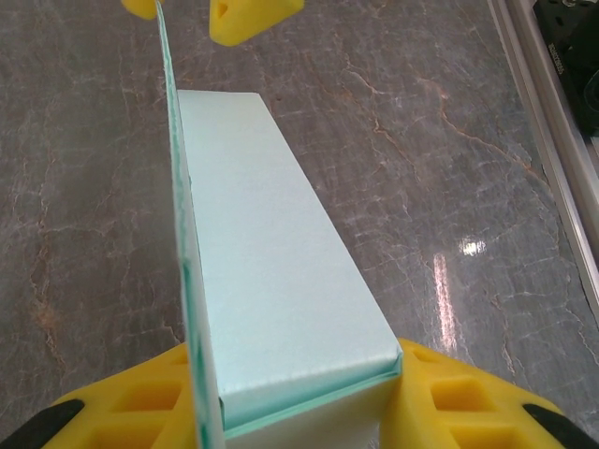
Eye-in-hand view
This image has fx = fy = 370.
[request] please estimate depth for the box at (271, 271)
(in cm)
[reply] Around 8.7 cm
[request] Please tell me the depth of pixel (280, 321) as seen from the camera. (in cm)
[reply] Around 7.7 cm
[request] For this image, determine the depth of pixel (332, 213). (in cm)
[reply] Around 27.3 cm
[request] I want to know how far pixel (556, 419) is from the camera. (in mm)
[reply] Around 59 mm
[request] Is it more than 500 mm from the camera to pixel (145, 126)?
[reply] No
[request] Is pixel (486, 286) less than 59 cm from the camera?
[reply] Yes
